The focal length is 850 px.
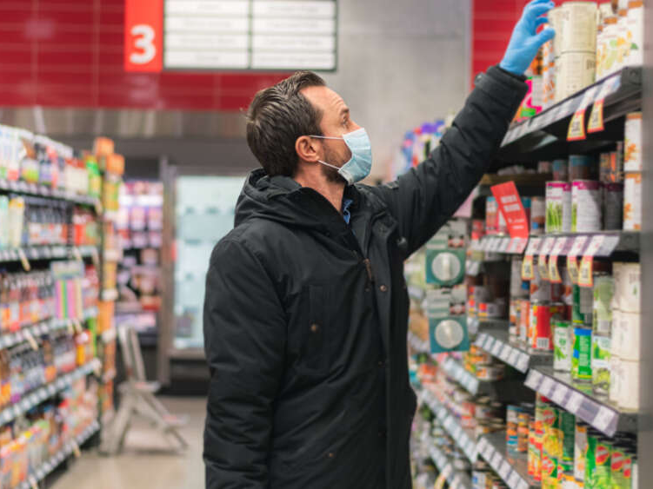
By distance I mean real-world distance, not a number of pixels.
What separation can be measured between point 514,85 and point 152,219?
8.93 m

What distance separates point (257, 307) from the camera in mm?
2149

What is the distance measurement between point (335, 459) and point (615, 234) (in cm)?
90

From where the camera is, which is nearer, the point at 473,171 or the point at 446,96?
the point at 473,171

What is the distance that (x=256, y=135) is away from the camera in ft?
7.67

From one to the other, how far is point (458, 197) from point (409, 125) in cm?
635

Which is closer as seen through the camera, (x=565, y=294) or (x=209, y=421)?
(x=209, y=421)

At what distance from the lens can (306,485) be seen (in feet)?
7.15

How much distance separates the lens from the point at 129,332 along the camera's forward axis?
775cm

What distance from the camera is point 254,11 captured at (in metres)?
6.94

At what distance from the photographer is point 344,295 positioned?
2.22m

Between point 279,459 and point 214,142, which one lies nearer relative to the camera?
point 279,459

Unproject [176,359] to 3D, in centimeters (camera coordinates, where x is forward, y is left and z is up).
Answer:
(1003, 177, -136)

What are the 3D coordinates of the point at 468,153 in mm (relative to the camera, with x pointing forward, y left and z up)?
(2527, -422, 272)

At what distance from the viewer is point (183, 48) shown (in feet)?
22.8

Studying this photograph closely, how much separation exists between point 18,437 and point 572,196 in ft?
14.5

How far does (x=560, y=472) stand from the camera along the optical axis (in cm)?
262

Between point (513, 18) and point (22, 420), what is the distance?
6004 mm

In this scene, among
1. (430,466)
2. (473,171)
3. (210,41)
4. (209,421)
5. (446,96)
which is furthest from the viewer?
(446,96)

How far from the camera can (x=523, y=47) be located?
2429 mm

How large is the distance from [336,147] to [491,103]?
490 millimetres

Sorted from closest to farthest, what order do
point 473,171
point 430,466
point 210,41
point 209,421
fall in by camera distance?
point 209,421, point 473,171, point 430,466, point 210,41

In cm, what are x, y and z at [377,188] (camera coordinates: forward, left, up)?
(260, -16, 17)
